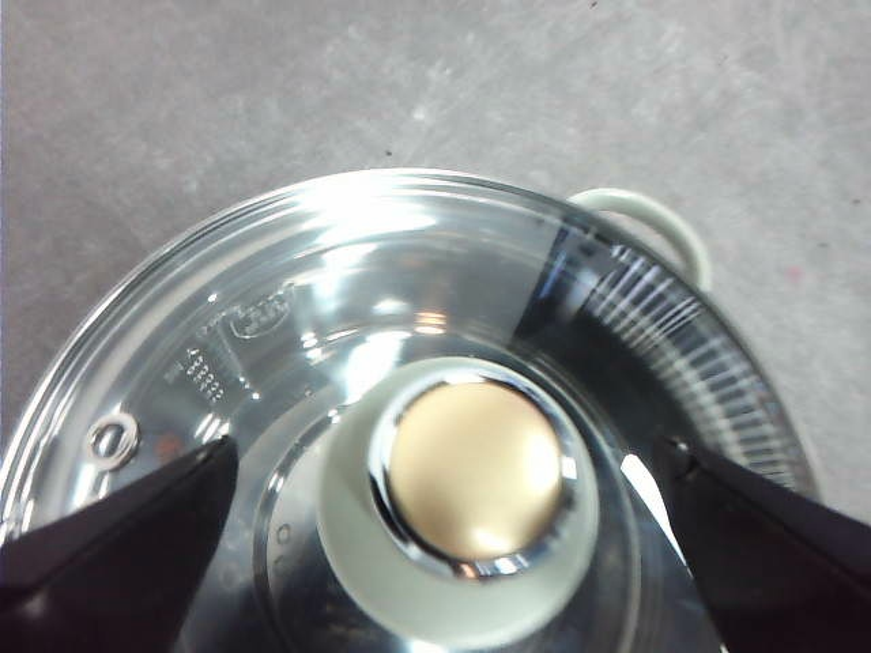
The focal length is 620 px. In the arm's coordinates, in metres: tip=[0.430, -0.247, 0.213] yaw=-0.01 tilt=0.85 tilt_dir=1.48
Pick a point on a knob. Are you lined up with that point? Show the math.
Knob: at (464, 505)
Going straight down, the gripper lands at: (444, 456)
Error right in the picture ~ 0.004 m
Error up in the picture ~ -0.010 m
Picture right, in the arm's axes = (cos(yaw), sin(yaw)) = (cos(-0.01), sin(-0.01)) = (1.000, -0.010)
Picture up, in the arm's axes = (-sin(yaw), cos(yaw)) = (0.010, 1.000)
Move = error right * picture right + error up * picture up = 0.004 * (1.000, -0.010) + (-0.010) * (0.010, 1.000) = (0.004, -0.010) m
New position = tip + move = (0.430, -0.247) + (0.004, -0.010) = (0.434, -0.257) m
Distance to move = sqrt(0.004**2 + (-0.010)**2) = 0.011 m
Lined up (within 0.02 m)? 0.011 < 0.02, so yes
